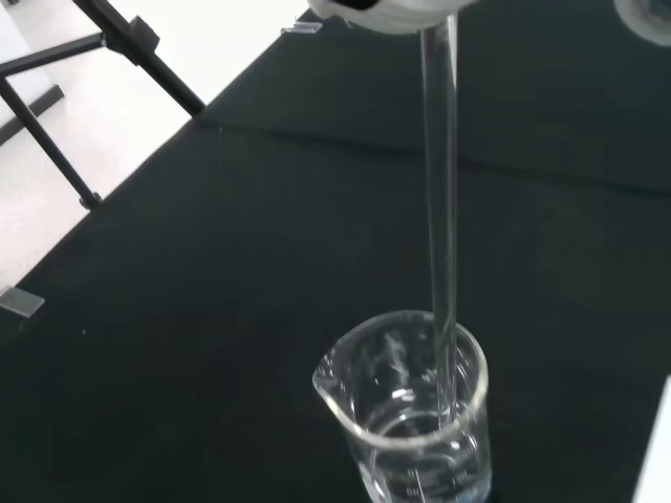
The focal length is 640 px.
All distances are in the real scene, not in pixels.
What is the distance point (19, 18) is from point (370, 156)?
9.720 feet

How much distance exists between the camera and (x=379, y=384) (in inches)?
12.08

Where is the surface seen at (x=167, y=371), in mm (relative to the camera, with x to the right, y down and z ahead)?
(-111, 77, 417)

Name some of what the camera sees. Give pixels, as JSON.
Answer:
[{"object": "small clear beaker", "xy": [413, 420]}, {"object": "glass rod", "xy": [439, 220]}]

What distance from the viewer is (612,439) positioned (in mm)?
326

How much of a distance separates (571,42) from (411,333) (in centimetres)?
42.0

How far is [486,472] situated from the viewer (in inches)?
11.84

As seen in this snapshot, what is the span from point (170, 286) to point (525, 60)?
1.228 feet

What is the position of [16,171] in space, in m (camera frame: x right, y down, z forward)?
(-1.021, -0.258, 2.050)

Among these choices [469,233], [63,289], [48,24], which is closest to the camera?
[469,233]

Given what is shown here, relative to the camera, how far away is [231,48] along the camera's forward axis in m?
2.28

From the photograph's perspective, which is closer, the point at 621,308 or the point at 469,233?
the point at 621,308

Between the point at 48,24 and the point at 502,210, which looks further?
the point at 48,24

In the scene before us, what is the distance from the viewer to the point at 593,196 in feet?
1.47

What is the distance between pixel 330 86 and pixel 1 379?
0.38 m

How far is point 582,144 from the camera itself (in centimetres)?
49.0

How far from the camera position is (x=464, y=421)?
244 mm

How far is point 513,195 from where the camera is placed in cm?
46.6
